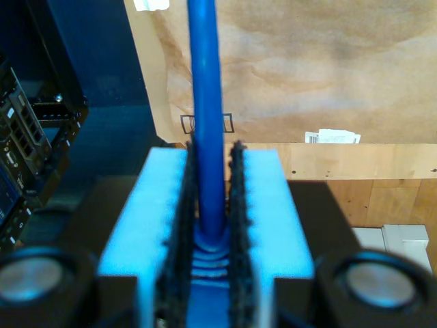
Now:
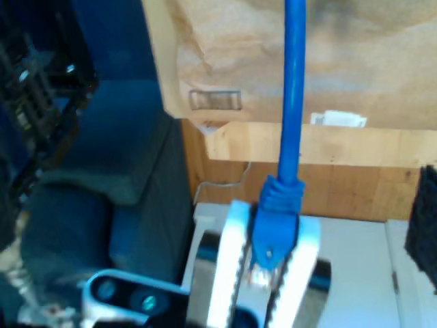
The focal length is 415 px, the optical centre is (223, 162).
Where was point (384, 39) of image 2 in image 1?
[375, 56]
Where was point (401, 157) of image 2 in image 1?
[397, 169]
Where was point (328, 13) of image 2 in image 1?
[318, 32]
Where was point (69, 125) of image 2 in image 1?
[59, 157]
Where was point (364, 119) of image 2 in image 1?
[359, 135]
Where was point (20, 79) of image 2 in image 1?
[8, 117]
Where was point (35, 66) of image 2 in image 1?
[22, 101]
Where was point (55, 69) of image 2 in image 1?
[42, 100]
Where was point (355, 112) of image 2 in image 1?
[349, 129]
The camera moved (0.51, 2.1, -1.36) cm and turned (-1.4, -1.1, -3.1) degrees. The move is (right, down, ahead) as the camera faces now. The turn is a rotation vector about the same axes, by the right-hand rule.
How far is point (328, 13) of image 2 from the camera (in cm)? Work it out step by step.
In image 1: (318, 32)
Lens distortion: small
With the camera's turn undone = (318, 32) rotated by (1.4, 1.1, 3.1) degrees = (334, 26)
Disparity in y = 26 - 13 = 13 px
Pixels from centre = 26 - 162 = -136 px
Depth = (focal length * move down - pixels from centre * move ahead) / disparity = (415 * 2.1 - (-136) * (-1.36)) / 13 = (871.5 - 184.96) / 13 = 686.54 / 13 = 52.8 cm
